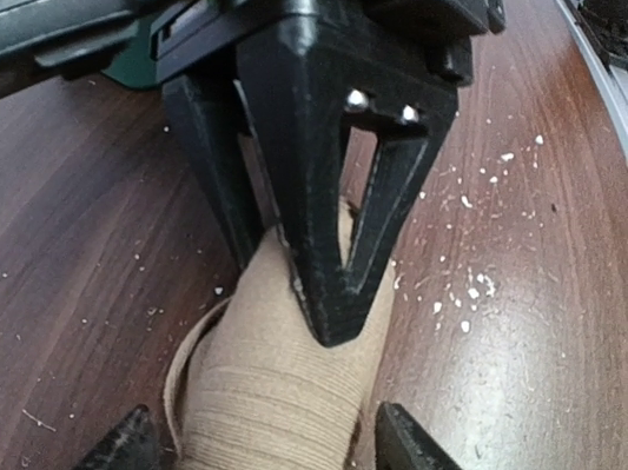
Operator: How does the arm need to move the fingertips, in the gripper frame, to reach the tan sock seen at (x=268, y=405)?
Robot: right: 0.1 cm, up: 1.2 cm and back: 0.3 cm
